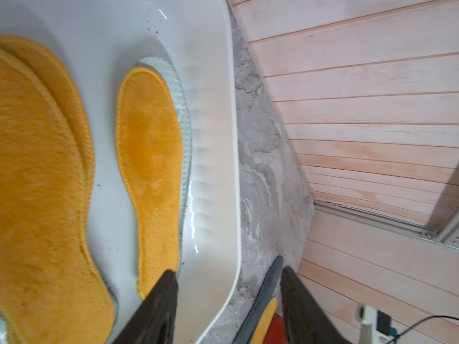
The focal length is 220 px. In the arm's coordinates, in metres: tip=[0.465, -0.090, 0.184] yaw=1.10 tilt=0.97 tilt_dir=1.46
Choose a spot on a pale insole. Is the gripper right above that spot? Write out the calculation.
Pale insole: pixel (184, 107)
Going straight down, the gripper lands at: (93, 203)
Offset right in the picture: about 0.104 m
Offset up in the picture: about 0.073 m
Picture right, in the arm's axes = (cos(yaw), sin(yaw)) = (cos(1.10), sin(1.10)) = (0.454, 0.891)
Picture up, in the arm's axes = (-sin(yaw), cos(yaw)) = (-0.891, 0.454)
Move = offset right * picture right + offset up * picture up = 0.104 * (0.454, 0.891) + 0.073 * (-0.891, 0.454) = (-0.018, 0.126) m
New position = tip + move = (0.465, -0.090) + (-0.018, 0.126) = (0.447, 0.036) m
Distance to move = sqrt((-0.018)^2 + 0.126^2) = 0.127 m
Lined up (within 0.02 m)? 0.127 >= 0.02, so no
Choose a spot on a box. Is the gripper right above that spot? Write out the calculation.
Box: pixel (214, 57)
Going straight down, the gripper lands at: (93, 203)
Offset right in the picture: about 0.113 m
Offset up in the picture: about 0.120 m
Picture right, in the arm's axes = (cos(yaw), sin(yaw)) = (cos(1.10), sin(1.10)) = (0.454, 0.891)
Picture up, in the arm's axes = (-sin(yaw), cos(yaw)) = (-0.891, 0.454)
Move = offset right * picture right + offset up * picture up = 0.113 * (0.454, 0.891) + 0.120 * (-0.891, 0.454) = (-0.056, 0.155) m
New position = tip + move = (0.465, -0.090) + (-0.056, 0.155) = (0.409, 0.065) m
Distance to move = sqrt((-0.056)^2 + 0.155^2) = 0.165 m
Lined up (within 0.02 m)? 0.165 >= 0.02, so no
